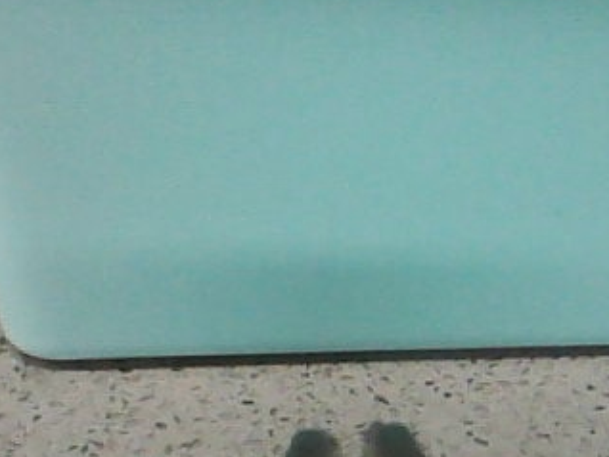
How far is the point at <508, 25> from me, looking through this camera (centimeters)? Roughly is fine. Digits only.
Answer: 15
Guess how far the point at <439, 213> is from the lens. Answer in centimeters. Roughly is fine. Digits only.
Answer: 17
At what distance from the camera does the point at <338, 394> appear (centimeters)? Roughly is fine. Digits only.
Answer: 19
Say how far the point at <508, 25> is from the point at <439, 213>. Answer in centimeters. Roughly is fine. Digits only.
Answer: 4
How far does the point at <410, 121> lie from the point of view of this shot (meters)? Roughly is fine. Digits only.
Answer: 0.16
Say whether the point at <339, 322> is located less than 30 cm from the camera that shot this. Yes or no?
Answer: yes
